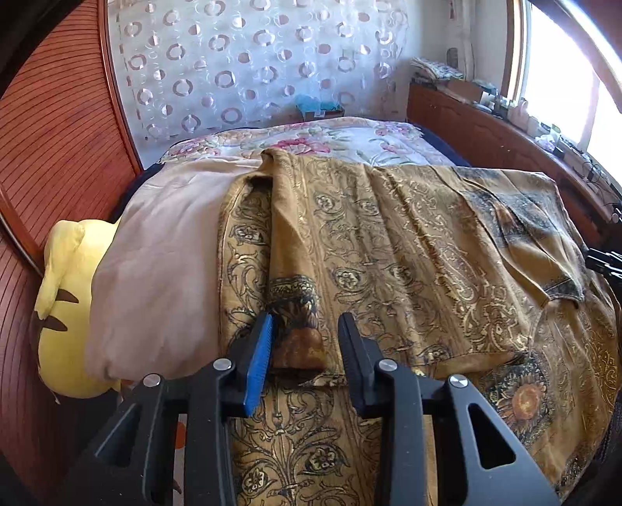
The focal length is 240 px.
The range from the camera to pixel column 209, row 354 is 10.3 centimeters.
Comparing how far pixel column 405, row 262 and pixel column 361, row 124 are from the camera, the nearer is pixel column 405, row 262.
Depth-wise, of pixel column 403, row 340 and pixel column 325, row 150, the nearer is pixel column 403, row 340.
Along the camera's viewing axis, pixel column 210, row 169 is 22.4 centimeters out.
